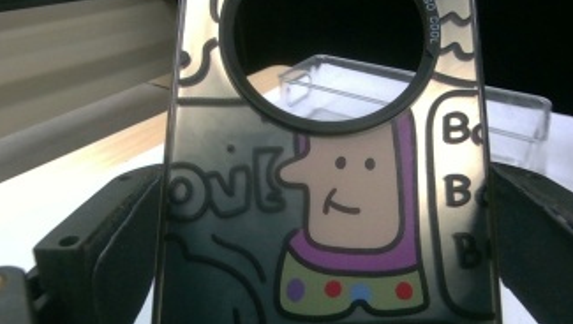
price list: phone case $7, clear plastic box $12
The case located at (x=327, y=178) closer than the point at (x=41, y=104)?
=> Yes.
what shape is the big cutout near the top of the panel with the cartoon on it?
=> the cutout is round.
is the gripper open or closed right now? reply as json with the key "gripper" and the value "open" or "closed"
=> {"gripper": "open"}
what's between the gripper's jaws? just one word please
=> case
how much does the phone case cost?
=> the phone case costs $7.
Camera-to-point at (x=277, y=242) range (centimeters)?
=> Approx. 7.9 cm.
